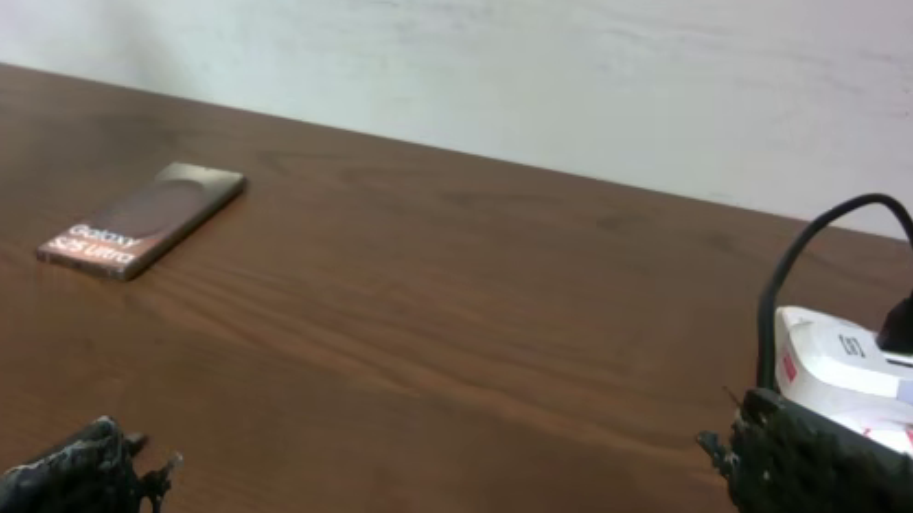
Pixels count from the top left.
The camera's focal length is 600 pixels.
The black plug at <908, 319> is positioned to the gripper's right.
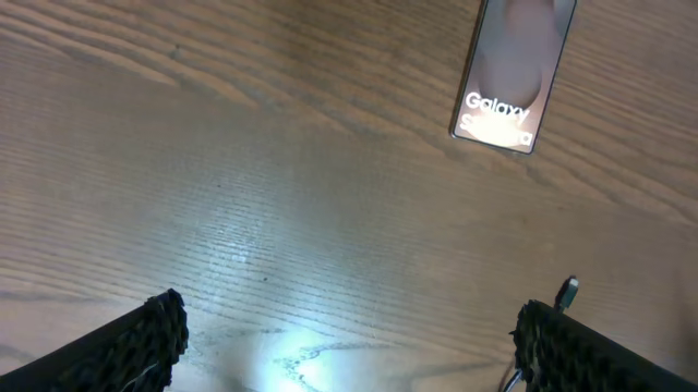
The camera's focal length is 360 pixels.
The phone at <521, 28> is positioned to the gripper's right.
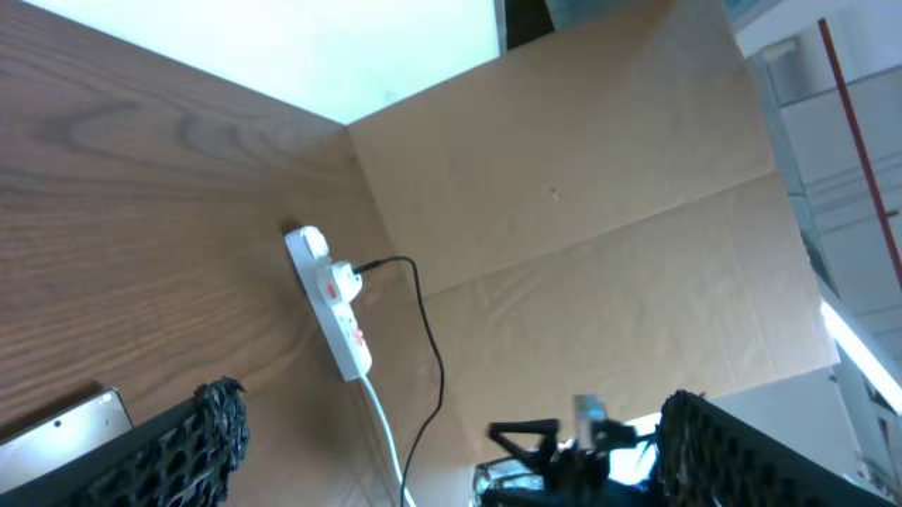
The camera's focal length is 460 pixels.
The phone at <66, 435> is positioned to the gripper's left.
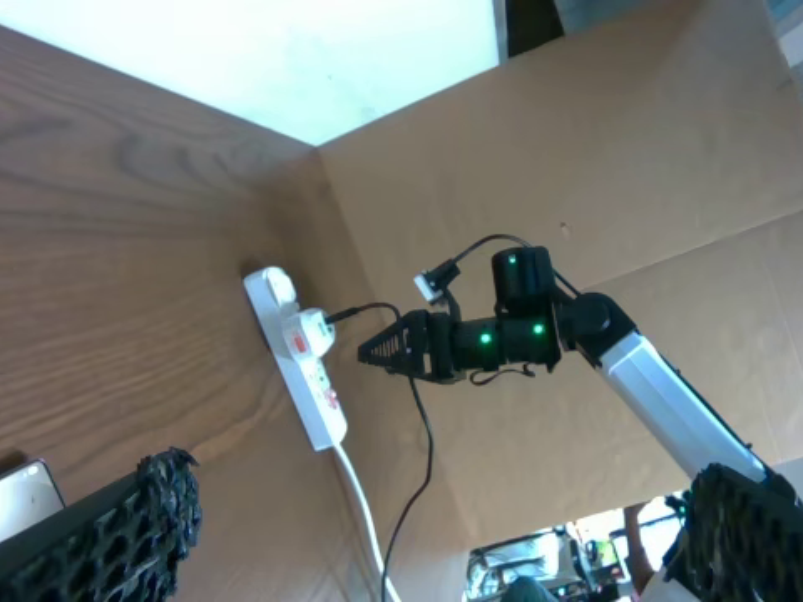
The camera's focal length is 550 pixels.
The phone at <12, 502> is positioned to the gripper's left.
